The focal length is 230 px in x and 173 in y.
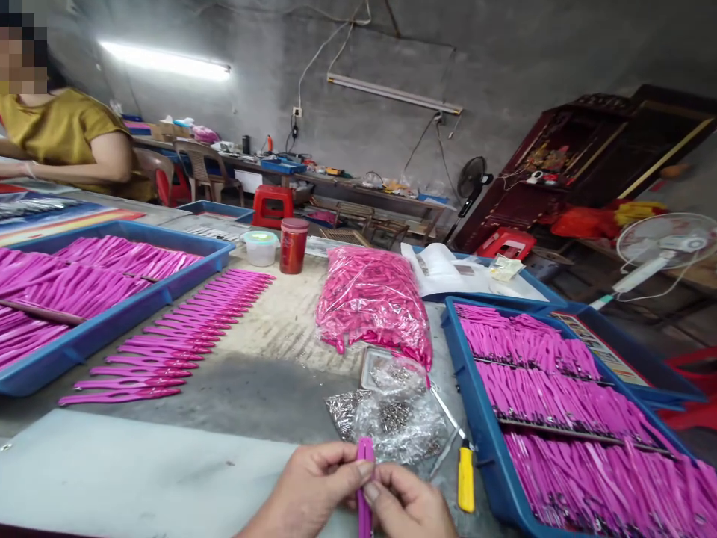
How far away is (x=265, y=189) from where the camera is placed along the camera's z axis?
6.468 ft

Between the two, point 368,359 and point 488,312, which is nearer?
point 368,359

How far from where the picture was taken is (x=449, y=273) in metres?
0.654

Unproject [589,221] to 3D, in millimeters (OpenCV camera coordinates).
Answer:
(1912, -518, 1925)

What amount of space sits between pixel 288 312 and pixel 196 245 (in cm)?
33.6

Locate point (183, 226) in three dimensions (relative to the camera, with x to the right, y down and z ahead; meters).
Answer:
(-0.568, -0.181, 0.755)

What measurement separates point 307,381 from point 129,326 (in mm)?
321

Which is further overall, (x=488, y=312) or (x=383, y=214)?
(x=383, y=214)

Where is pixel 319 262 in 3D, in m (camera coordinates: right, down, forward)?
(-0.120, -0.027, 0.719)

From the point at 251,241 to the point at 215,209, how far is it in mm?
971

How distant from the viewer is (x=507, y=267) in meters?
0.816

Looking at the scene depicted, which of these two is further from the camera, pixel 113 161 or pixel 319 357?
pixel 113 161

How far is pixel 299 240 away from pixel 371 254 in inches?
7.21

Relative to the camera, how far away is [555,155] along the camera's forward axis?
2088 millimetres

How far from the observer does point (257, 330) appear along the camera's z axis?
17.22 inches

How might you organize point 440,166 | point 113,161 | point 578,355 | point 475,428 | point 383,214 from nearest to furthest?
point 475,428
point 578,355
point 113,161
point 440,166
point 383,214

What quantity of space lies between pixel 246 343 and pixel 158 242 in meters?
0.460

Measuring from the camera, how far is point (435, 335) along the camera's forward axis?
0.525 meters

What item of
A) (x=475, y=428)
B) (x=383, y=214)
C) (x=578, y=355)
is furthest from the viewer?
(x=383, y=214)

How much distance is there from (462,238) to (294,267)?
266.6cm

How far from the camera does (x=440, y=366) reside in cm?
44.4

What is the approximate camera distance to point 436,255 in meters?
0.748

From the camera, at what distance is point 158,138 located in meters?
2.222
